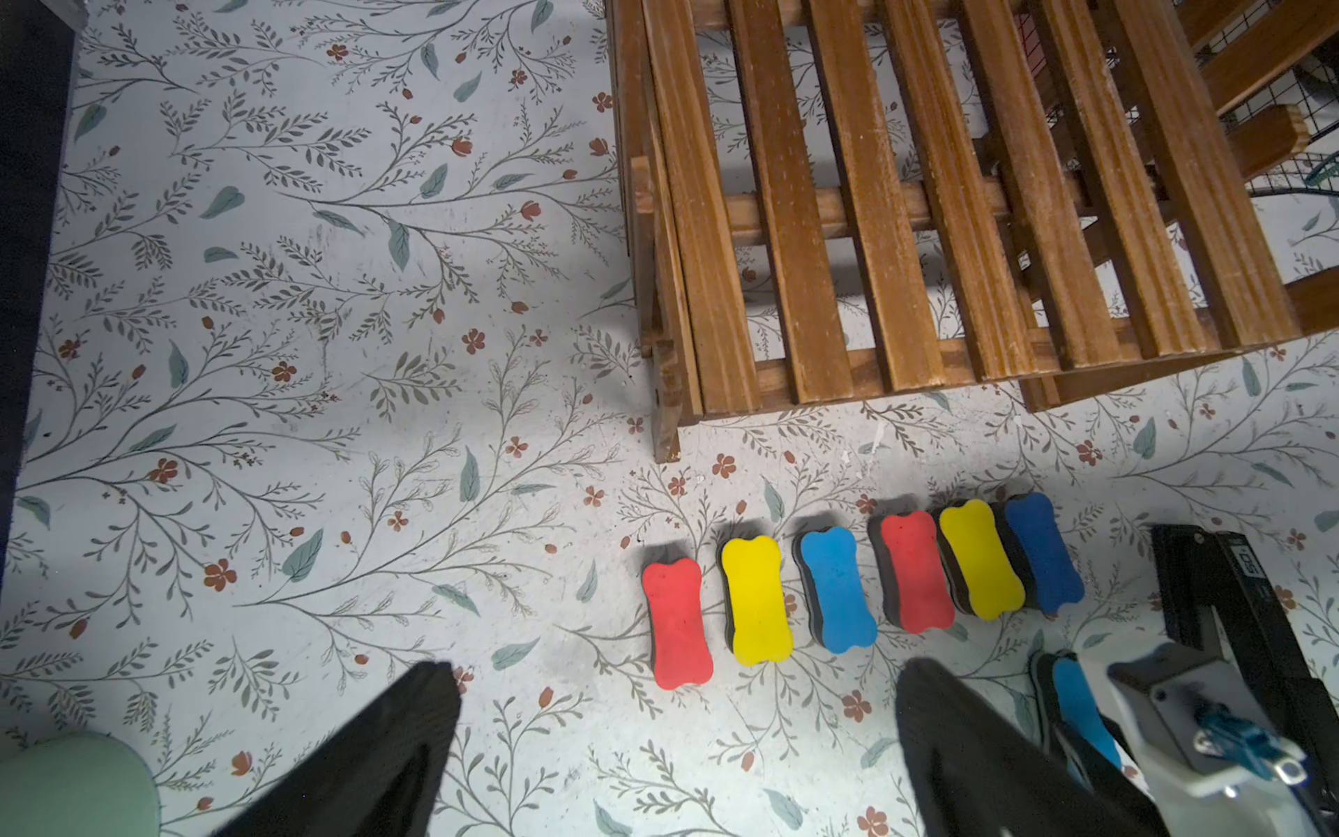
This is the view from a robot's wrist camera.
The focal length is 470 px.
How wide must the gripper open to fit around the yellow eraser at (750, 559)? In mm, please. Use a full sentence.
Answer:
The estimated width of the yellow eraser at (750, 559) is 35 millimetres.
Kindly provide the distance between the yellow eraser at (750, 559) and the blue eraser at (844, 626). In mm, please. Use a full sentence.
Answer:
In the real scene, the yellow eraser at (750, 559) and the blue eraser at (844, 626) are separated by 69 millimetres, point to point.
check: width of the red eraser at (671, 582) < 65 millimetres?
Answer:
yes
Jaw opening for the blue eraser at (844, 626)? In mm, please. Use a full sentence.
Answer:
The real width of the blue eraser at (844, 626) is roughly 35 millimetres.
